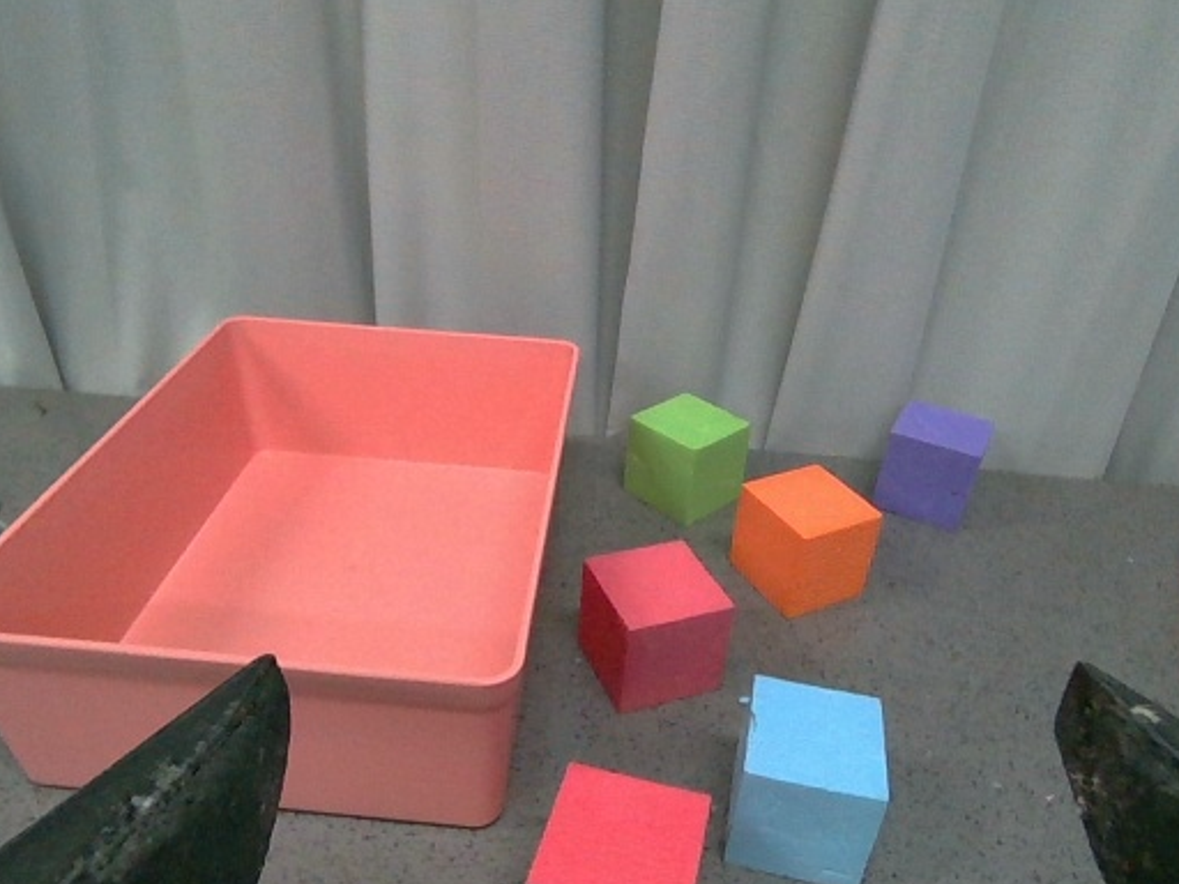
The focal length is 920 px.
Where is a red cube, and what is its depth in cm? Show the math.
Pixel: (657, 615)
Endpoints: (642, 549), (670, 699)
Size in the image = √((670 - 642)² + (699 - 549)²) = 153 px
True size ≈ 8.1 cm
Distance = focal length · true size / size in the image = 920 · 8.1 / 153 = 48.7 cm
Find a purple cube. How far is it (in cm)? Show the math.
Pixel: (938, 443)
Endpoints: (916, 519), (948, 411)
Size in the image = √((948 - 916)² + (519 - 411)²) = 113 px
True size ≈ 8.1 cm
Distance = focal length · true size / size in the image = 920 · 8.1 / 113 = 65.9 cm
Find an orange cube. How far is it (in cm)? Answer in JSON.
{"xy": [804, 539], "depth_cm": 52.7}
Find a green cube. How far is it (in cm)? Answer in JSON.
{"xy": [687, 443], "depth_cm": 61.7}
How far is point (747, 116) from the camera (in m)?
0.606
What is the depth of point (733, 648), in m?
0.535
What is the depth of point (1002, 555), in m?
0.631
